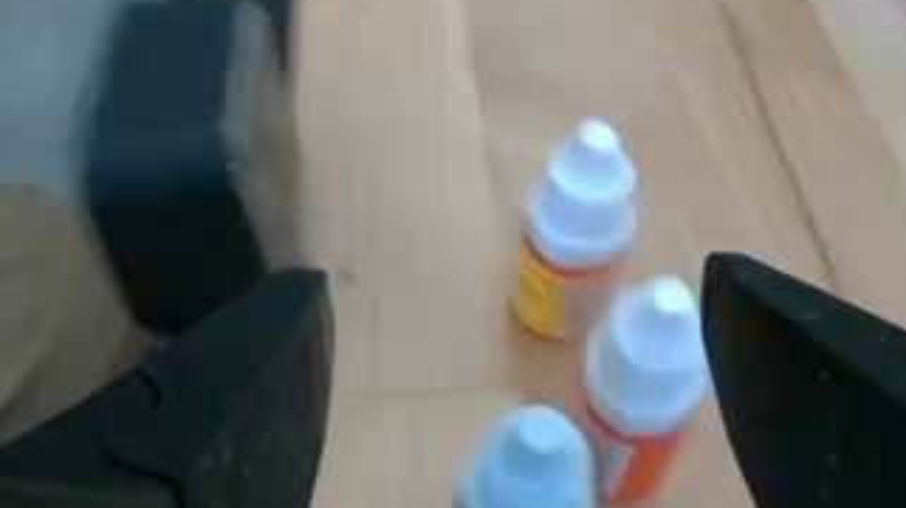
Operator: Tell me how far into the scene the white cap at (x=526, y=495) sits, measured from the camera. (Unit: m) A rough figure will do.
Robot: 0.11 m or so.
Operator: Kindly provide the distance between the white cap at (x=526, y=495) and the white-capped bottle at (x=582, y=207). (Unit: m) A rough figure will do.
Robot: ~0.05 m
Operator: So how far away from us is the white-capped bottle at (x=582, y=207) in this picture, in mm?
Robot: 149 mm.
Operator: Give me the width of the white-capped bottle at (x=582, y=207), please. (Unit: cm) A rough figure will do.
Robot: 2 cm
